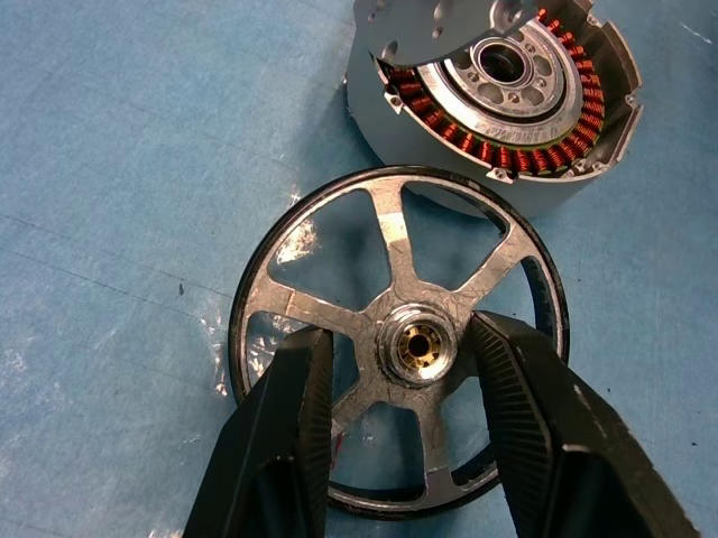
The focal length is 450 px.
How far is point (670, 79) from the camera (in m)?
0.202
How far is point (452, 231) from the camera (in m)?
0.148
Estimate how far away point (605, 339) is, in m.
0.150
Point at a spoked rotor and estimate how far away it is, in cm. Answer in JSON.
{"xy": [399, 335], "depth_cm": 10.1}
